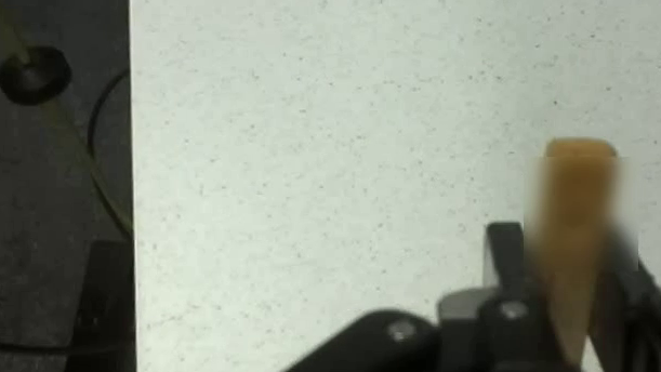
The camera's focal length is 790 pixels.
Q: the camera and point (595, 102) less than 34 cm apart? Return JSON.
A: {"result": false}
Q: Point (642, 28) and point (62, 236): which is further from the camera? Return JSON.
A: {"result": "point (62, 236)"}
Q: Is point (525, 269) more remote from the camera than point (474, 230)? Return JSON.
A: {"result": false}
